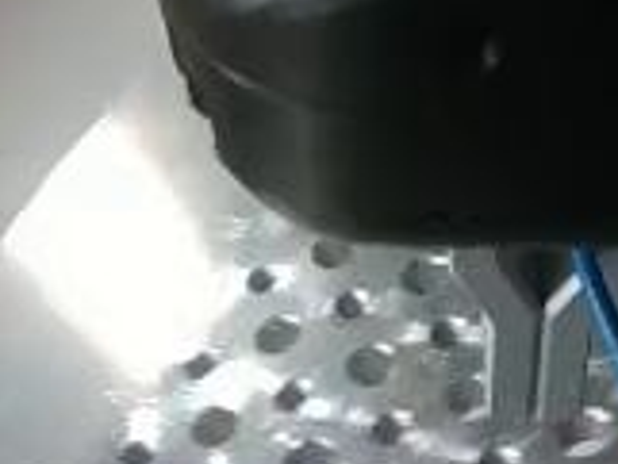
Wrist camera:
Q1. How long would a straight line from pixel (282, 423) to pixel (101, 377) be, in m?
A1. 0.039

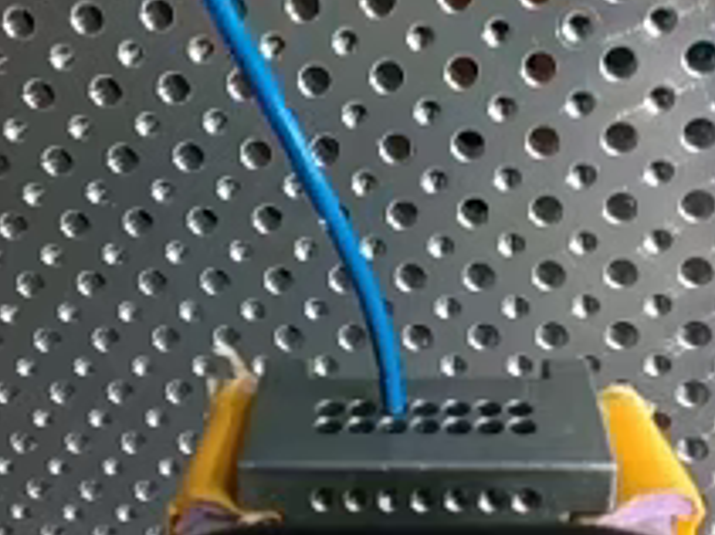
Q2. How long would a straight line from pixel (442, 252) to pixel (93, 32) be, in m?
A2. 0.114

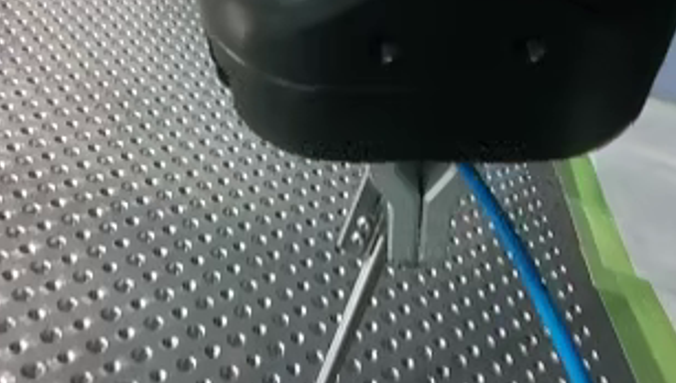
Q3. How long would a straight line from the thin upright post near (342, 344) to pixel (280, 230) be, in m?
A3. 0.151

